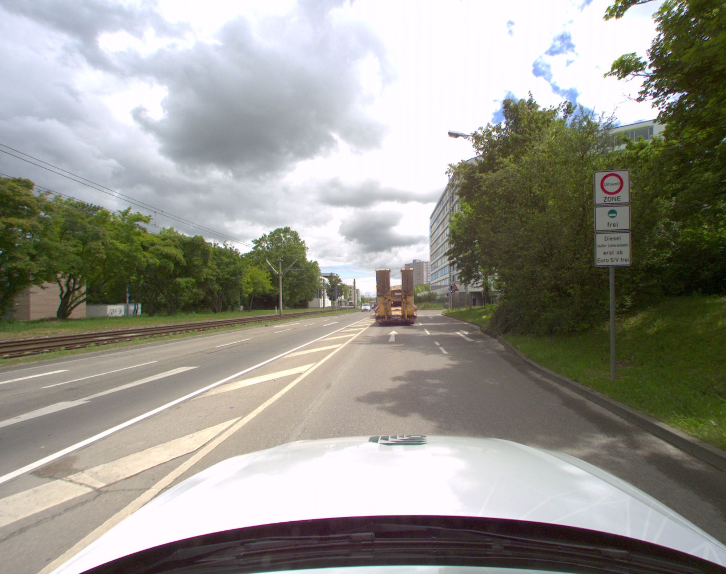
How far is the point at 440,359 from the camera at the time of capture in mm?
8893

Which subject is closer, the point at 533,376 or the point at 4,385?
the point at 533,376

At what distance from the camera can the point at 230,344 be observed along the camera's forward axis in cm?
1388

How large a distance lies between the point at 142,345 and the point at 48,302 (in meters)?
37.9

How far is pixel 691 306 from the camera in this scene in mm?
8118

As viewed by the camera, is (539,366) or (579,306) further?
(579,306)

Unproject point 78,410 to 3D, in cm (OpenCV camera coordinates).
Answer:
(-412, 180, 549)

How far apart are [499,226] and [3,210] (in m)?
25.6

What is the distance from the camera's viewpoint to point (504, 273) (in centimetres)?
1231

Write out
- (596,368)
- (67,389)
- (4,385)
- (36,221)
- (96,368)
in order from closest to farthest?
(596,368), (67,389), (4,385), (96,368), (36,221)

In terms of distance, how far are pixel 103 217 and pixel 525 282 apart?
26643 mm

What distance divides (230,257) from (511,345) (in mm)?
38158

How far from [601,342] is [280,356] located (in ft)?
28.1

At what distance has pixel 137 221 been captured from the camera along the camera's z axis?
2830 cm

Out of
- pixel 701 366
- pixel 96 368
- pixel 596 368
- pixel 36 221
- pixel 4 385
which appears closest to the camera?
pixel 701 366

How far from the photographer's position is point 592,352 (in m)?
7.99

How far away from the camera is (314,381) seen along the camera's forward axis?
672 centimetres

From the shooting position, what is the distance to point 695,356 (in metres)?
5.81

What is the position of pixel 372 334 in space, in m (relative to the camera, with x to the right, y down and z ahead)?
(0.50, 2.13, 15.74)

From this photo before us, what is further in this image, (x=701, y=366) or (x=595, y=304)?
(x=595, y=304)

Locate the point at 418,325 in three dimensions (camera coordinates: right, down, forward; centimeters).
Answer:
(335, 223, 2029)

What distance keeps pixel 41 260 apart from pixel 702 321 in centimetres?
2737

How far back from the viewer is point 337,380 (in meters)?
6.84
